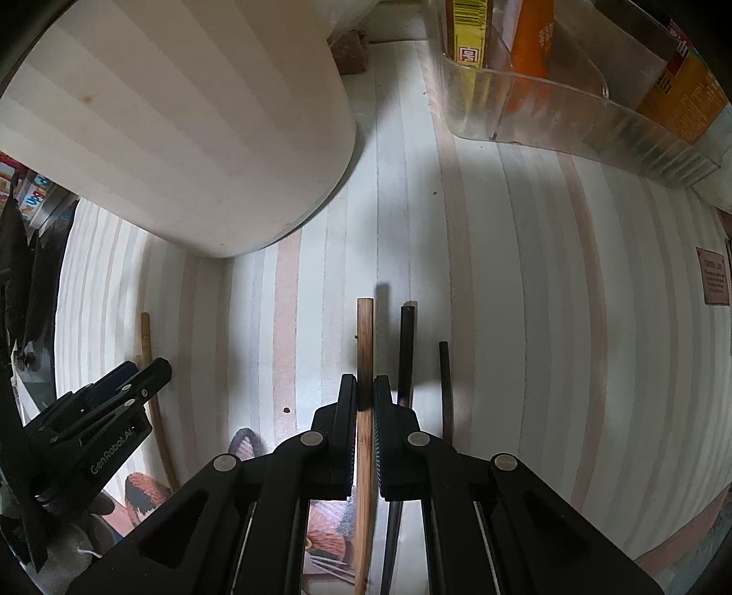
<question>depth of the brown wooden chopstick @ x=364, y=333</question>
<answer>12.7 centimetres</answer>
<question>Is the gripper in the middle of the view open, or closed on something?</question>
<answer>Closed on a wooden stick</answer>
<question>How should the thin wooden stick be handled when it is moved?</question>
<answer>Grip it gently but firmly and avoid bending it, since a thin stick could snap or slip.</answer>
<question>Distance of the white container @ x=182, y=128 from the lens?</question>
<answer>7.2 centimetres</answer>
<question>Measure the straight-line distance from the pale chopstick @ x=148, y=338 to the point at x=154, y=254.</question>
<answer>7.9 centimetres</answer>
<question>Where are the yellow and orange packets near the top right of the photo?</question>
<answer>They are in the clear plastic bin.</answer>
